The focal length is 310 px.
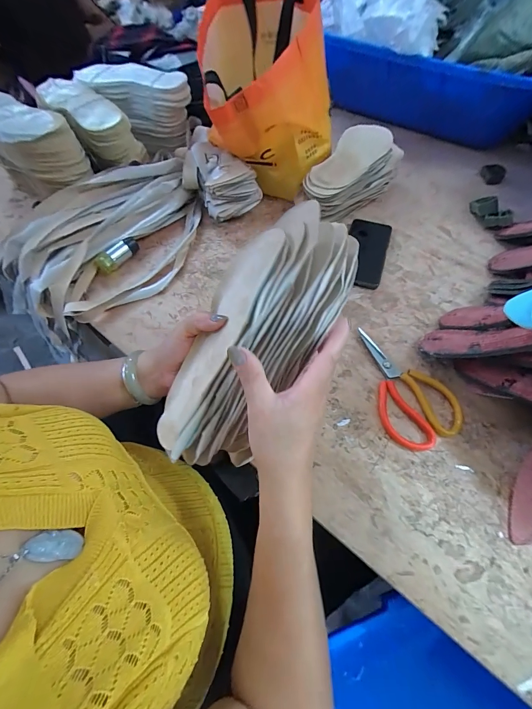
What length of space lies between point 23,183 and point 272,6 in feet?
1.982

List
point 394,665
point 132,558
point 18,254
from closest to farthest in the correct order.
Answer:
point 132,558 → point 394,665 → point 18,254

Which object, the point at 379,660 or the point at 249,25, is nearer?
the point at 379,660

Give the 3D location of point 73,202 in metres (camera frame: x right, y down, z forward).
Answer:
(-0.370, -0.293, 0.604)

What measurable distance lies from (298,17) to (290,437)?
72.4 centimetres

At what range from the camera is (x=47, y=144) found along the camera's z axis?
0.555 meters

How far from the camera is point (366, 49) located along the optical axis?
696mm

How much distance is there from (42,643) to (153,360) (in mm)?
254

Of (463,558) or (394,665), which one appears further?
(394,665)

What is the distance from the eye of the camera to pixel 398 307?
0.532m

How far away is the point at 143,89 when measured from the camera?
2.153 feet

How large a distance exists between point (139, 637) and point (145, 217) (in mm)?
628

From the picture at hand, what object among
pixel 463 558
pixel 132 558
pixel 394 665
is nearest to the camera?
pixel 132 558

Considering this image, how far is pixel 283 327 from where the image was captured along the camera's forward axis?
0.303m

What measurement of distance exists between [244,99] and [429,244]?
410 millimetres

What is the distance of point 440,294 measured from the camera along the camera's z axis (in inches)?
21.42

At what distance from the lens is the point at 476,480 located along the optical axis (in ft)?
1.294

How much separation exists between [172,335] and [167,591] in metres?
0.232

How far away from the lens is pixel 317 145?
0.610 meters

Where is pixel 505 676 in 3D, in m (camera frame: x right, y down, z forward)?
(0.232, 0.311, 0.303)

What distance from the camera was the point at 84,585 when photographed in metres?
0.186

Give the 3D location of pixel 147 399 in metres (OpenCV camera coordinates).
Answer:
(-0.146, 0.055, 0.386)

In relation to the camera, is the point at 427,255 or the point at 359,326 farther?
the point at 427,255
